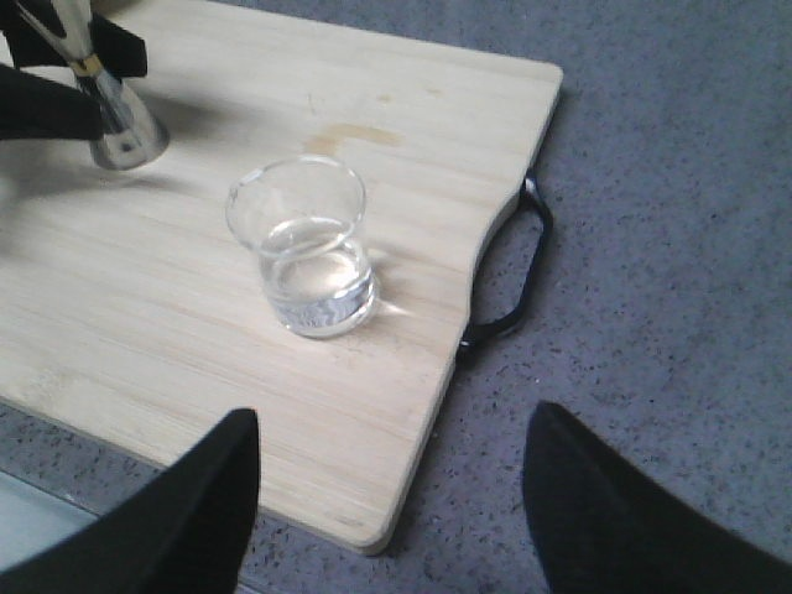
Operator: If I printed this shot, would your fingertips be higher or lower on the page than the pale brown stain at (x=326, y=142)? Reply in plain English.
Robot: In the shot, the fingertips appear lower than the pale brown stain at (x=326, y=142).
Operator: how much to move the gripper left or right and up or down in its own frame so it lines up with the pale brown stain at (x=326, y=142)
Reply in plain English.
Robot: It's 3.6 centimeters to the left and 2.9 centimeters up.
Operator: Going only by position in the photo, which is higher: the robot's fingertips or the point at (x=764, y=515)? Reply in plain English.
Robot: The robot's fingertips are higher in the photo.
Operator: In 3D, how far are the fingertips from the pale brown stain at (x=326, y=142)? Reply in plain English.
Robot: Close to 23.1 centimeters.
